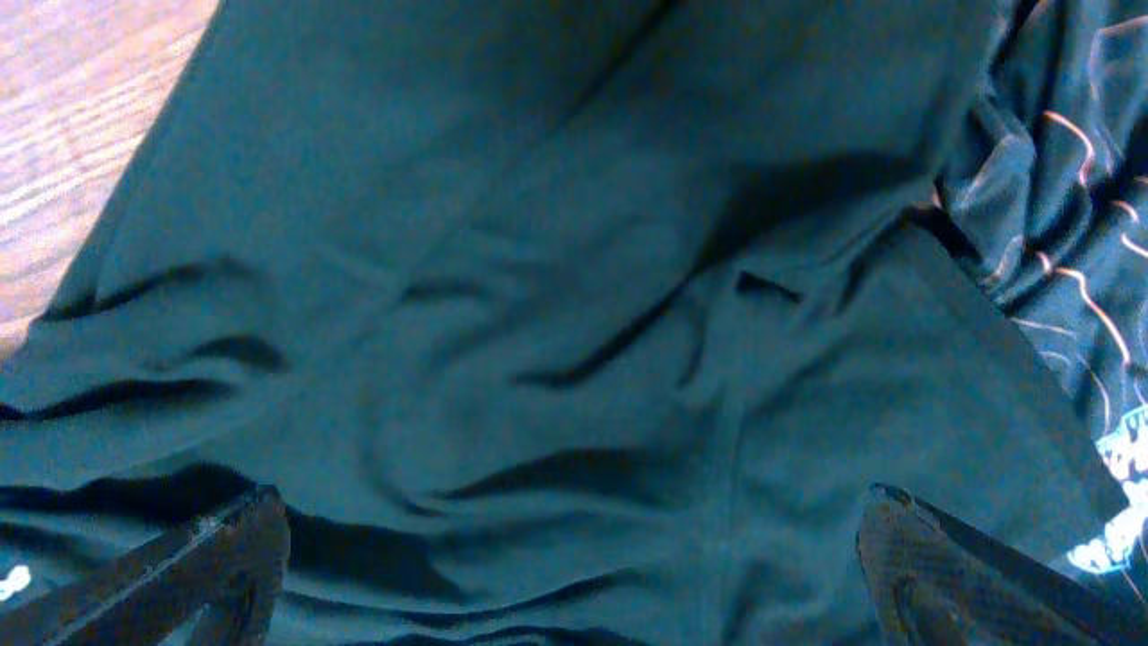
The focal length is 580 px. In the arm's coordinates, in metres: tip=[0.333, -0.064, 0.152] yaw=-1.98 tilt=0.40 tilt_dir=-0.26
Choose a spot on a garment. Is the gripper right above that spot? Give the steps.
Garment: at (521, 288)
Going straight down, the gripper lands at: (594, 388)
Gap right in the picture ≈ -0.032 m
Gap up in the picture ≈ 0.045 m
Picture right, in the arm's axes = (cos(yaw), sin(yaw)) = (cos(-1.98), sin(-1.98)) = (-0.398, -0.917)
Picture up, in the arm's axes = (-sin(yaw), cos(yaw)) = (0.917, -0.398)
Move = gap right × picture right + gap up × picture up = -0.032 × (-0.398, -0.917) + 0.045 × (0.917, -0.398) = (0.054, 0.011) m
Target = tip + move = (0.333, -0.064) + (0.054, 0.011) = (0.387, -0.053) m
Length of the move = √(0.054² + 0.011²) = 0.055 m
Lined up (within 0.02 m)? 0.055 ≥ 0.02, so no
